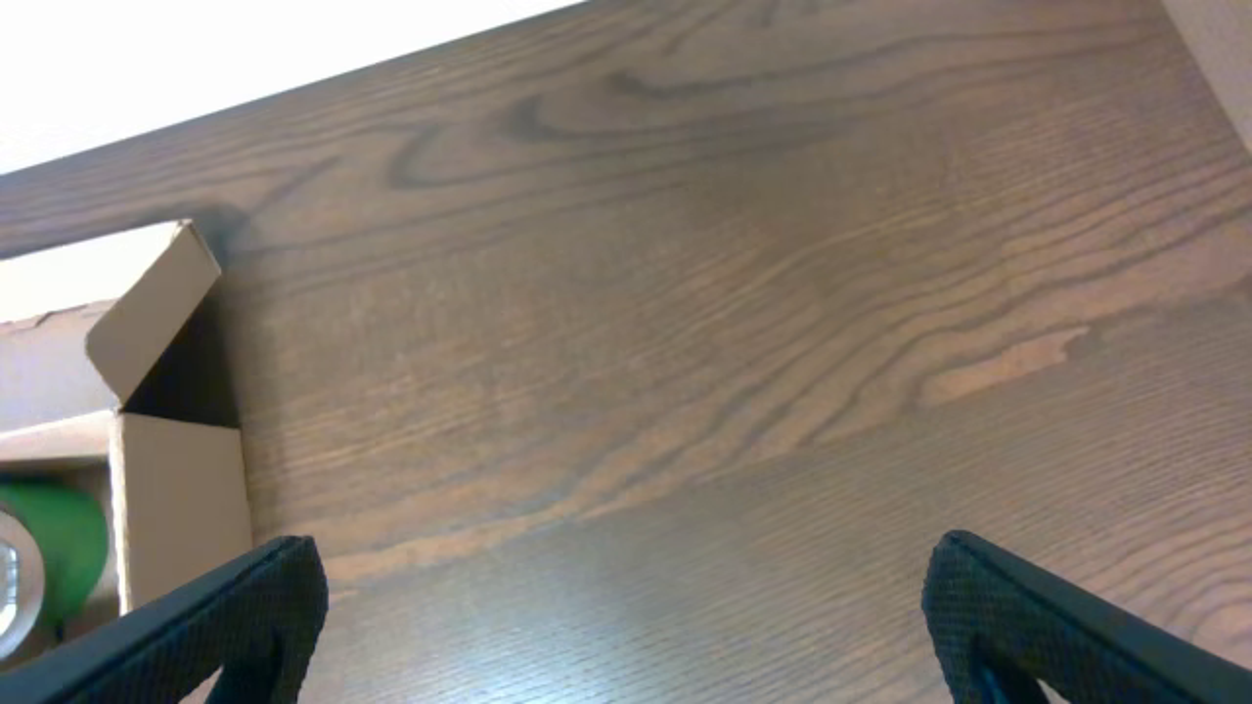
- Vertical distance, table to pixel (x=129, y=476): 0.097 m
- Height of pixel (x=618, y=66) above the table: 0.000 m
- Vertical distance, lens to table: 0.400 m
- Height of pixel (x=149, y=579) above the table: 0.084 m
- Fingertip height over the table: 0.300 m
